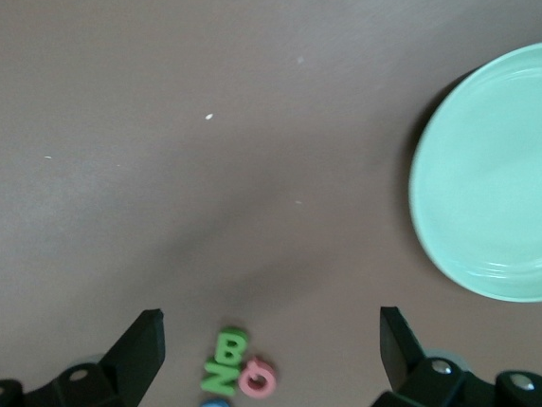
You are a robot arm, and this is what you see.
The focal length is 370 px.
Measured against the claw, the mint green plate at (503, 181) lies right.
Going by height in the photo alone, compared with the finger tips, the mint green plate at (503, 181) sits higher.
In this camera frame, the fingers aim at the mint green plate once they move up.
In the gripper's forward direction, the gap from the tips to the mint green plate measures 5.3 inches.
